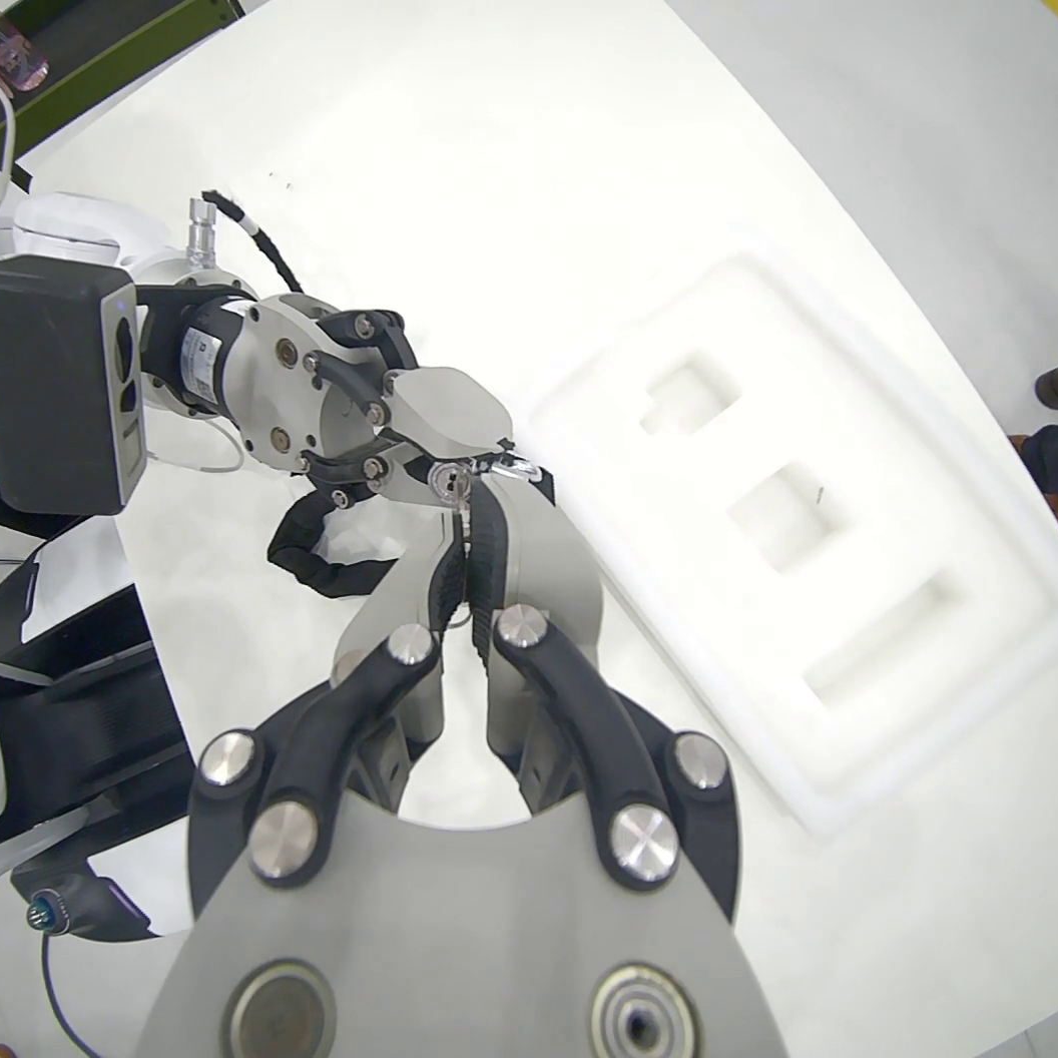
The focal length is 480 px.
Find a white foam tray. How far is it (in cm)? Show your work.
Location: (788, 512)
Endpoints: (638, 324), (972, 728)
Apparent size = √((972 - 638)² + (728 - 324)²) = 524 px
Physical size ≈ 28.8 cm
Depth = focal length · physical size / apparent size = 480 · 28.8 / 524 = 26.4 cm
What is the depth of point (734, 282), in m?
0.279
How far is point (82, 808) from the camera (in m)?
0.626
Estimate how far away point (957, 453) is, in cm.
24.0
